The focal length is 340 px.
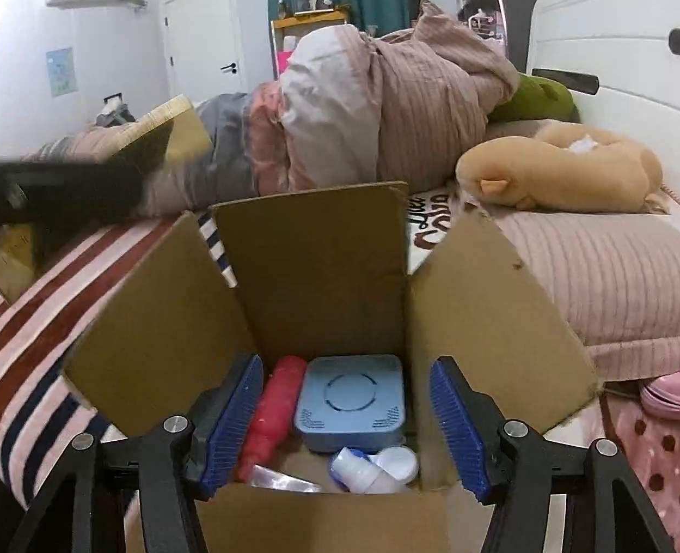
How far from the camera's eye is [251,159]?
59.9 centimetres

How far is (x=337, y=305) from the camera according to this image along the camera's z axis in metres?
0.25

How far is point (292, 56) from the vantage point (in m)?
0.54

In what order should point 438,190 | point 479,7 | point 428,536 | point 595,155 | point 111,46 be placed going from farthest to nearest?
point 111,46 → point 479,7 → point 438,190 → point 595,155 → point 428,536

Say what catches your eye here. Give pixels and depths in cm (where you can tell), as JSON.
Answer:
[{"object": "tan plush toy", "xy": [560, 170], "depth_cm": 33.1}, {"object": "red bottle", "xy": [275, 409], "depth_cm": 23.9}, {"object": "white pump bottle", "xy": [363, 470], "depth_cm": 19.3}, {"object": "rolled duvet", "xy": [368, 111], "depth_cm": 49.8}, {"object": "gold box", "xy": [173, 134]}]

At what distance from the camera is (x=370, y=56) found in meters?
0.48

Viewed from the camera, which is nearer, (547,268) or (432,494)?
(432,494)

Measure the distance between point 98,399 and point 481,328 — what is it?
0.567 feet

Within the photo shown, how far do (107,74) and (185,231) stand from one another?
3143mm

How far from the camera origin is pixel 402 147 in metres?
0.56

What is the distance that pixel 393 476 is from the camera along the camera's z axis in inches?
7.68

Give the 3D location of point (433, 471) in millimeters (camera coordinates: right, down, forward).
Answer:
(54, 112, 165)

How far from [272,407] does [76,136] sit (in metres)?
0.88

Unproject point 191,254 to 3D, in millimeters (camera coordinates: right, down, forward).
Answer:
(-98, -15, 207)

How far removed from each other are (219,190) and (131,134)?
599 mm

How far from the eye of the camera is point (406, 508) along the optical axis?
0.332ft

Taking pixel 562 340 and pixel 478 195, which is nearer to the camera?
pixel 562 340

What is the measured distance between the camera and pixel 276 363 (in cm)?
29.0
